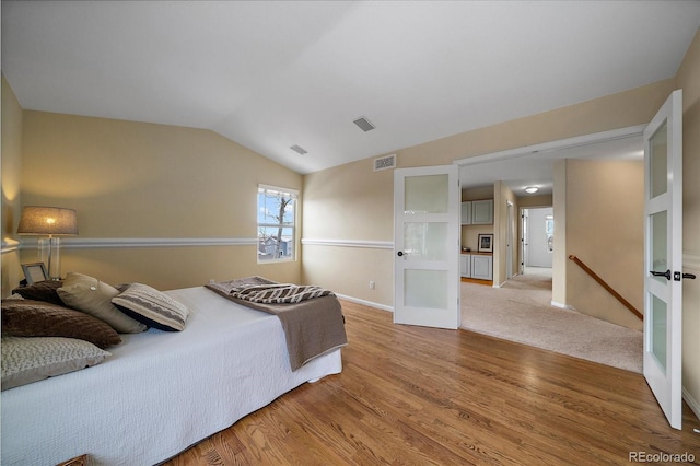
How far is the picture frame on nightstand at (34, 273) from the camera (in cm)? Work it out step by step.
Endpoints: (23, 275), (46, 269)
Real span ≈ 20.9 cm
Span in pixels = √((46 − 23)² + (275 − 269)²) = 24 px
Focal length ≈ 260 px
Depth = focal length × real span ÷ span in pixels = 260 × 20.9 ÷ 24 = 226.4 cm
